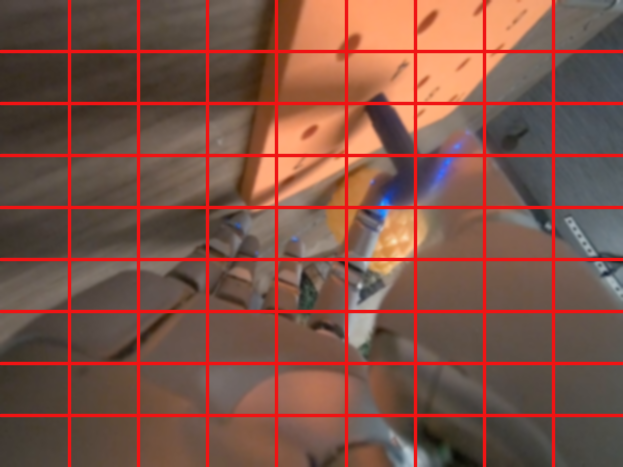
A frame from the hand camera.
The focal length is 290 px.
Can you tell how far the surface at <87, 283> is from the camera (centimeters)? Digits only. 14.3
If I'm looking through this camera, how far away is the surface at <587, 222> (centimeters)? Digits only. 172.0
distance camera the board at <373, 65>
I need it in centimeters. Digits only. 11.5
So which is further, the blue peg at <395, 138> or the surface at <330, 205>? surface at <330, 205>
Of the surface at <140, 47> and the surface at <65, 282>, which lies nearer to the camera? surface at <140, 47>
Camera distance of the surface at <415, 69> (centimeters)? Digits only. 14.1
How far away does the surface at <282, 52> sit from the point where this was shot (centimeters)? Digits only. 8.8
